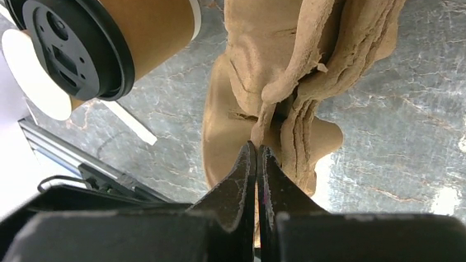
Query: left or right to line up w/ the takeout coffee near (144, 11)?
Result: left
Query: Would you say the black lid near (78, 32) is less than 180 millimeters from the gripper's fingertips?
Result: yes
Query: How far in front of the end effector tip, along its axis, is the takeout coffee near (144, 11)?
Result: about 110 millimeters
